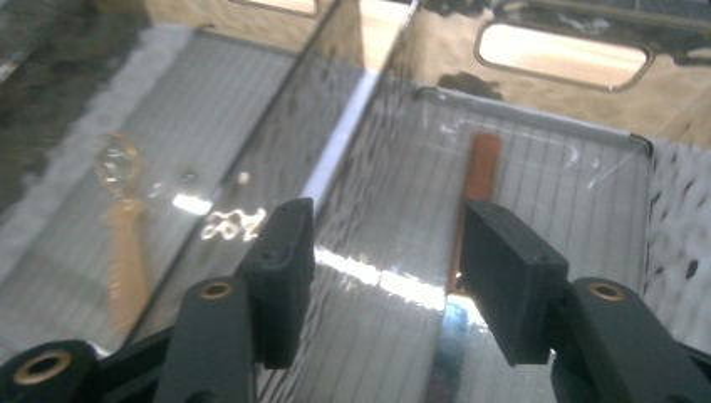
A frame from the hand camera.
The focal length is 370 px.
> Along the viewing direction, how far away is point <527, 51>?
20.3 cm
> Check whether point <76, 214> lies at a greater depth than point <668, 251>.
Yes
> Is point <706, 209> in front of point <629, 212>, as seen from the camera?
Yes
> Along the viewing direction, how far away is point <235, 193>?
15.8 cm
